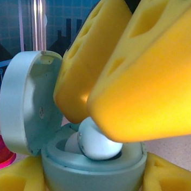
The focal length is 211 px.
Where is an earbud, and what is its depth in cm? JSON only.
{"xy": [99, 147], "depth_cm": 6.1}
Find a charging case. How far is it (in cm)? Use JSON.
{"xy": [91, 182], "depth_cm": 6.0}
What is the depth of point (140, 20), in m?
0.055
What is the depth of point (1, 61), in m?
0.704
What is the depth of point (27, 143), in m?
0.067
